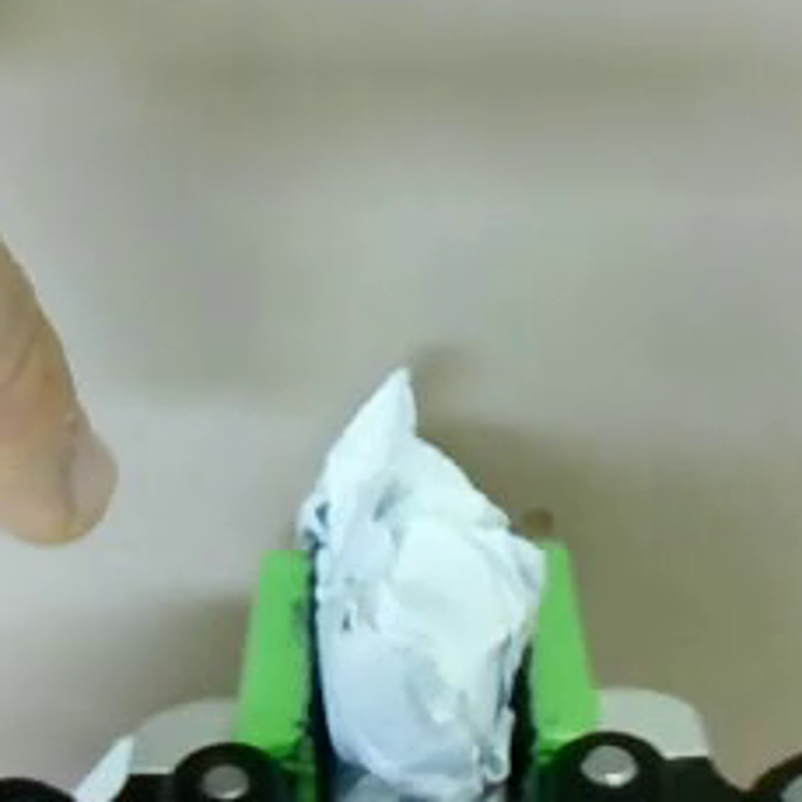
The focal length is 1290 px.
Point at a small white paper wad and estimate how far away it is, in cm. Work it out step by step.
Location: (411, 544)
Endpoints: (318, 644), (534, 622)
Size in the image = sqrt((534 - 318)^2 + (644 - 622)^2) = 217 px
Physical size ≈ 2.2 cm
Distance from the camera = focal length * physical size / size in the image = 1290 * 2.2 / 217 = 13.1 cm
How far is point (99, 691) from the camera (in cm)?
16.5
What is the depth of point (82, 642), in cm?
16.5
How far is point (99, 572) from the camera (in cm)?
16.4
